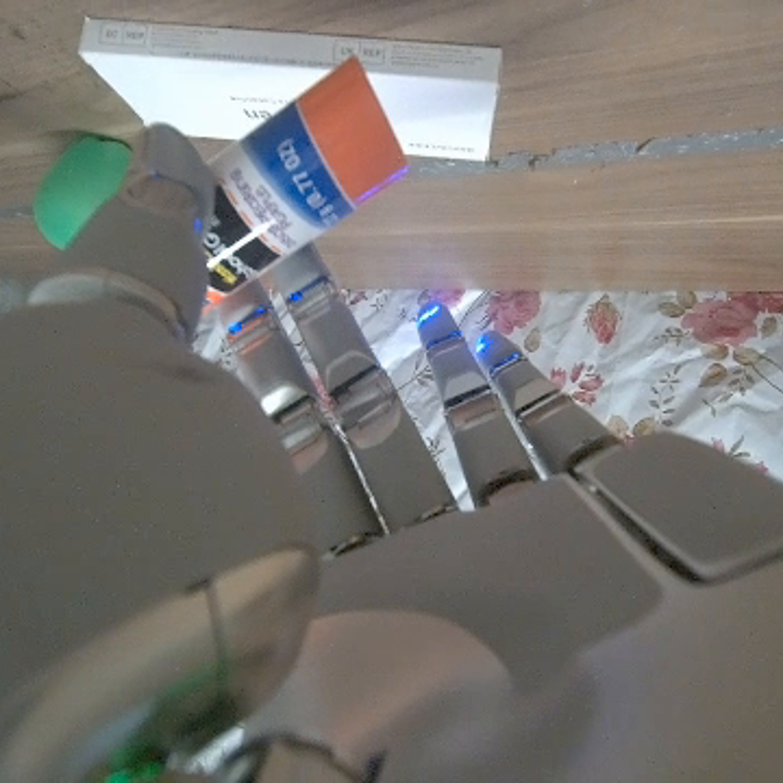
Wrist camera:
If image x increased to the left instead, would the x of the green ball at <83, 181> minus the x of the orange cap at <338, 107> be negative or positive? Positive.
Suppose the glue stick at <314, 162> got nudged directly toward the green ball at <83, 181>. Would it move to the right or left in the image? Left.
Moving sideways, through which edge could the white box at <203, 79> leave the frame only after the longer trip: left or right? Right.
